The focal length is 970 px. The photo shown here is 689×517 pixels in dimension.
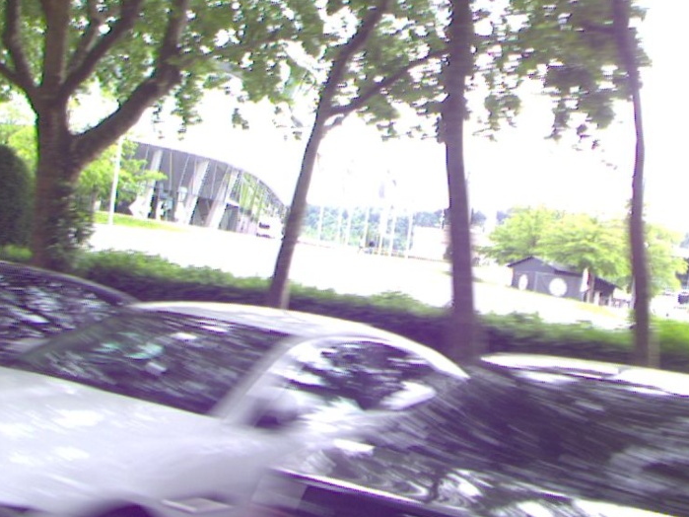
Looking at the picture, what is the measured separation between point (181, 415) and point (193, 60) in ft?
67.0

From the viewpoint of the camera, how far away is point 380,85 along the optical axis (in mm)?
18085

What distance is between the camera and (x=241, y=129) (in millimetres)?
21855

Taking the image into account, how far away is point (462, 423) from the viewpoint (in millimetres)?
3170

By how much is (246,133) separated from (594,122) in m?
7.79

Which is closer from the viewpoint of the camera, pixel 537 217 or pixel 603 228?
pixel 603 228

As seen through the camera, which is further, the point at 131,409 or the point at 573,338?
the point at 573,338

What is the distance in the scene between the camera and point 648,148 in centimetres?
1382

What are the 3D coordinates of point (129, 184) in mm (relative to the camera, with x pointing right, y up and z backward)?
(-15580, 5125, -72343)

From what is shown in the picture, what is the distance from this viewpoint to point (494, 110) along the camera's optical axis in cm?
2274

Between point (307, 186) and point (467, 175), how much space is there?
945 centimetres

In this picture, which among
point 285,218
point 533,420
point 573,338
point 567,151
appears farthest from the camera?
point 567,151

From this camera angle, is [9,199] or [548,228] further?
[548,228]

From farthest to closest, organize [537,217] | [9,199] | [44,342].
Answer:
1. [537,217]
2. [9,199]
3. [44,342]

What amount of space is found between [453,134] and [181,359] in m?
3.71

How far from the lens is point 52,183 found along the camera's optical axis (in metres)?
21.3

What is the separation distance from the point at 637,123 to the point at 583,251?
6022 centimetres

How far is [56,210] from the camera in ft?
69.8

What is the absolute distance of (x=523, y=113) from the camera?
23.2 metres

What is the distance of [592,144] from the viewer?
19.1 metres

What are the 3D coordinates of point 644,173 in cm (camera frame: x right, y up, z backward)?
(431, 117, -1376)

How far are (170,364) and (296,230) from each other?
1197 centimetres

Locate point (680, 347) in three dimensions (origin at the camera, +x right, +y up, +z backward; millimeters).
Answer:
(5301, -1343, -14972)
